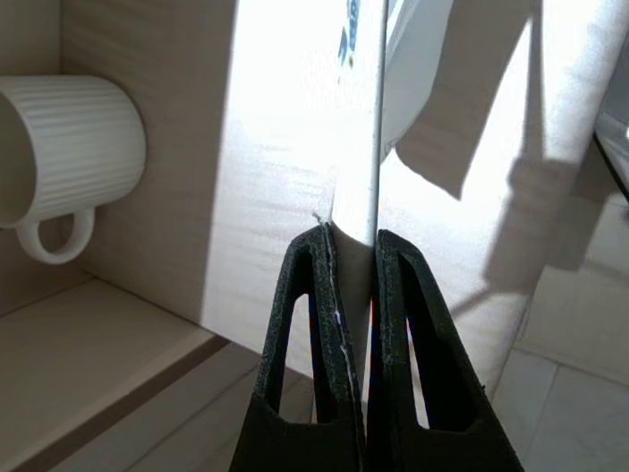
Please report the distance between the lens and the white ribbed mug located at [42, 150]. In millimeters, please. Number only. 331
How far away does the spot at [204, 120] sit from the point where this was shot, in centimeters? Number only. 38.4
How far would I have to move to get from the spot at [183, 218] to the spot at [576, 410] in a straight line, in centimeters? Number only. 81.0
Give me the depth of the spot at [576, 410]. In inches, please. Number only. 37.4
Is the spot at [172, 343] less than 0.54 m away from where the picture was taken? Yes
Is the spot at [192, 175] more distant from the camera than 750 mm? No
